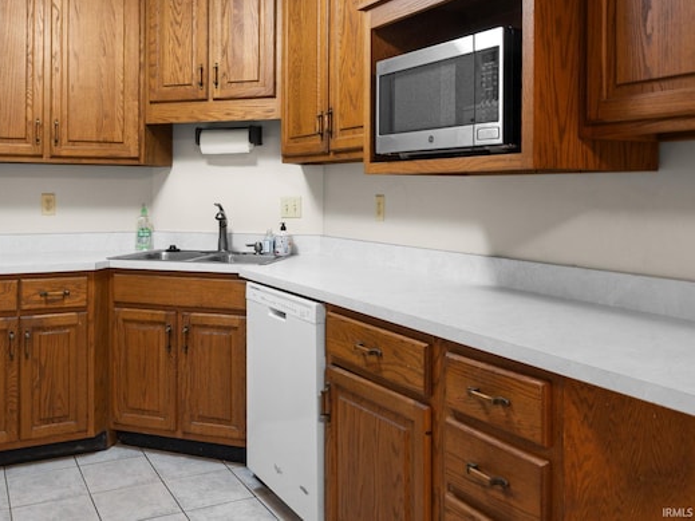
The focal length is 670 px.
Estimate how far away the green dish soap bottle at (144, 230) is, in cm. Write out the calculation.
Edges: (144, 204), (142, 251)
True size ≈ 24.6 cm
Size in the image = sqrt((144 - 142)^2 + (251 - 204)^2) = 47 px
Depth = focal length * true size / size in the image = 670 * 24.6 / 47 = 350.7 cm
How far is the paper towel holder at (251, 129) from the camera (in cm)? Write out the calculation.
Edges: (194, 135), (262, 135)
True size ≈ 33.5 cm
Size in the image = 262 - 194 = 68 px
Depth = focal length * true size / size in the image = 670 * 33.5 / 68 = 330.1 cm
